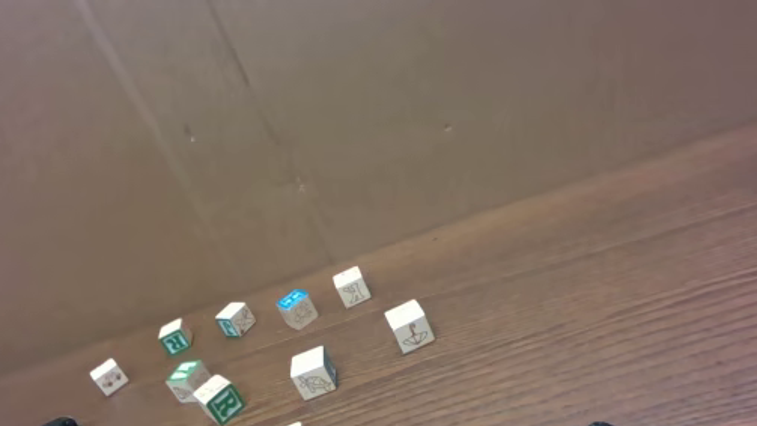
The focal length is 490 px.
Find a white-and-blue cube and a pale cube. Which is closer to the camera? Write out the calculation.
White-and-blue cube: at (298, 313), depth ≈ 53.0 cm
Pale cube: at (312, 369), depth ≈ 40.8 cm
Compare the depths: 40.8 < 53.0
Closer: pale cube
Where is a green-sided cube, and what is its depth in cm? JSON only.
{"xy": [175, 337], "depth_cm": 60.5}
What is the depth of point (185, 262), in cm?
69.1
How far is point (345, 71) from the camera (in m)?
0.537
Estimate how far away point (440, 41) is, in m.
0.510
